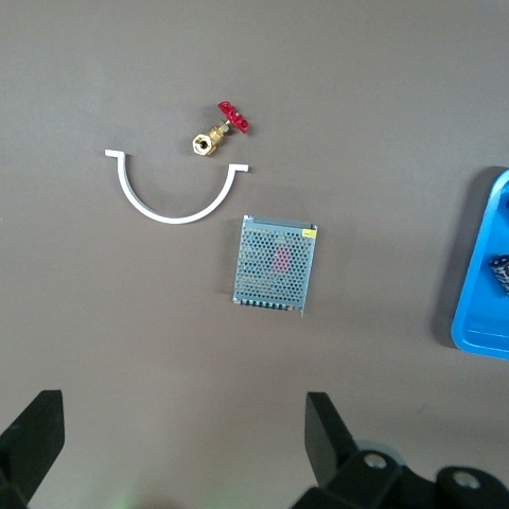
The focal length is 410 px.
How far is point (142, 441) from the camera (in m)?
0.670
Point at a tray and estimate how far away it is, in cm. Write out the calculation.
Position in the image: (476, 331)
Endpoints: (498, 177), (498, 357)
Span in pixels = 357 - 177 = 180 px
True span ≈ 25.2 cm
Distance from the camera = focal length · true span / span in pixels = 410 · 25.2 / 180 = 57.4 cm
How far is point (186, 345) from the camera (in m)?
0.633
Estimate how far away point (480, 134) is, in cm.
55.1
